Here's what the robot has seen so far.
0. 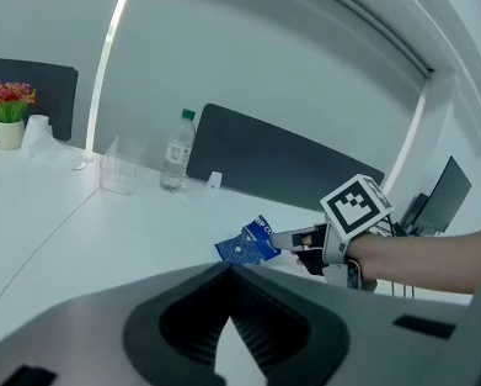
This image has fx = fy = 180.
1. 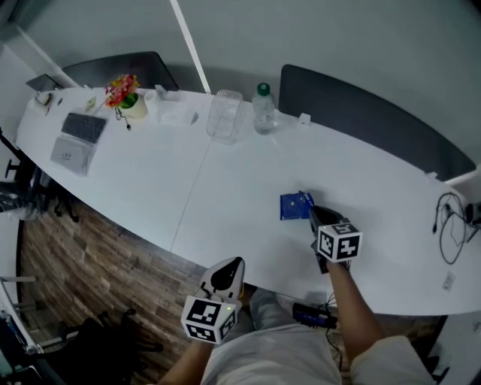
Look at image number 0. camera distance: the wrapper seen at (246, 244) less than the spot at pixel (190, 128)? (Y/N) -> Y.
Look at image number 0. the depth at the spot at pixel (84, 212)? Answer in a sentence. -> The camera is separated from the spot at pixel (84, 212) by 29.0 cm.
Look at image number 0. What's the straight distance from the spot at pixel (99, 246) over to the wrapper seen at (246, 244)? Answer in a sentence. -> The segment joining the spot at pixel (99, 246) and the wrapper seen at (246, 244) has a length of 25.8 cm.
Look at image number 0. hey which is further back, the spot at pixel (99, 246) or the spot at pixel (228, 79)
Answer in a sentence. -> Out of the spot at pixel (99, 246) and the spot at pixel (228, 79), the one further from the camera is the spot at pixel (228, 79).
